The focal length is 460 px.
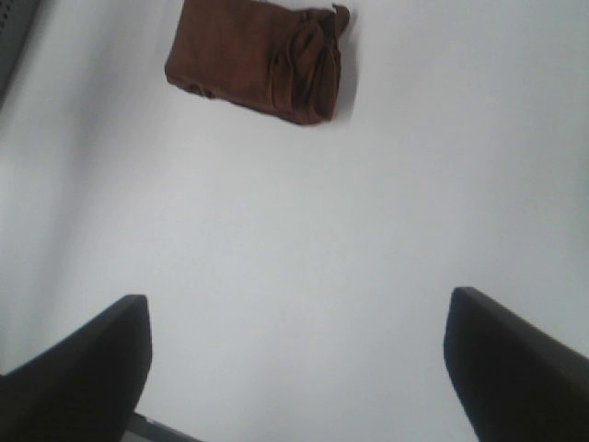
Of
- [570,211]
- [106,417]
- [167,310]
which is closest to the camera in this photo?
[106,417]

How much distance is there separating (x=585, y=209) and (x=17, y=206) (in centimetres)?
56.6

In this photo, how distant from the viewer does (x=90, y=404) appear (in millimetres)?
88

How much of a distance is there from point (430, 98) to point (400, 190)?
7.9cm

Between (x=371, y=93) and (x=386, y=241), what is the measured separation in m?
0.129

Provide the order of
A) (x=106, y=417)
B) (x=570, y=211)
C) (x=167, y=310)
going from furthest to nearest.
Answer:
(x=167, y=310)
(x=570, y=211)
(x=106, y=417)

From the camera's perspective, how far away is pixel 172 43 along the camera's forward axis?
46.9 centimetres

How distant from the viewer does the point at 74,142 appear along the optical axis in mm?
508

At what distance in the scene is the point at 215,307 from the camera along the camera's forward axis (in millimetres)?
445

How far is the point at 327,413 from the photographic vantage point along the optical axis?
1.333ft

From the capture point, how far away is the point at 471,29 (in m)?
0.378

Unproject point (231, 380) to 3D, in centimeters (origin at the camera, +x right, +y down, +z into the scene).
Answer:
(-6.0, 16.6, 43.7)

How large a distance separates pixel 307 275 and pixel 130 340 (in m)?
0.316

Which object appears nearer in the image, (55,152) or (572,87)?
(572,87)

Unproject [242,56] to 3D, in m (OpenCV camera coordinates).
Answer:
(-0.044, -0.126, 0.391)

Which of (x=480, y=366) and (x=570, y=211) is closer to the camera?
(x=480, y=366)

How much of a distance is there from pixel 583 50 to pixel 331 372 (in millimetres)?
326

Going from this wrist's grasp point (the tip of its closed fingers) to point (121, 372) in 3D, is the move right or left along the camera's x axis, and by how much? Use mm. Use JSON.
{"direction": "left", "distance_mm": 38}

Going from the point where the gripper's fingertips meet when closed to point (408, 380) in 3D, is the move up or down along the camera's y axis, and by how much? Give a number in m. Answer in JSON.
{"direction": "down", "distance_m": 0.114}

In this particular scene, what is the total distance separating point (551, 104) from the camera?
0.355 metres

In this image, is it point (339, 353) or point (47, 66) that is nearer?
point (339, 353)

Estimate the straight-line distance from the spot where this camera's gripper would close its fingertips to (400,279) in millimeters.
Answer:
284

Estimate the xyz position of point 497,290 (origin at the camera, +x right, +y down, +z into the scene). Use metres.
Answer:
(0.159, 0.067, 0.364)

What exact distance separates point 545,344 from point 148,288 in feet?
1.421

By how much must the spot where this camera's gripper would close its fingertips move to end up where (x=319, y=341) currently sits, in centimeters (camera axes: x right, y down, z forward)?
(2.2, 9.0, 28.9)

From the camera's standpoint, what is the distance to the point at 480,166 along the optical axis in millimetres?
371

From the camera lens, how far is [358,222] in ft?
1.319
